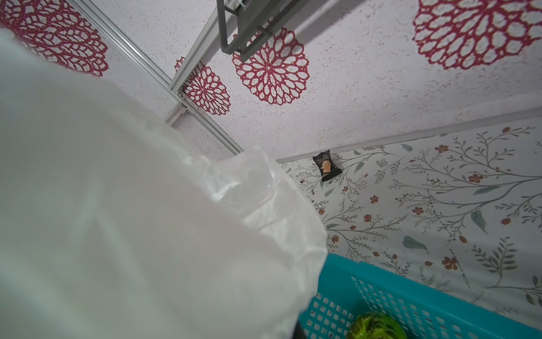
Input: To get the larger green fruit at <373, 325> closer to the gripper, should someone slide it left or right in the camera image?
A: right B: left
Output: B
Input: Is it false that the teal basket at <358, 288> sits right of the photo's centre?
A: no B: yes
Output: A
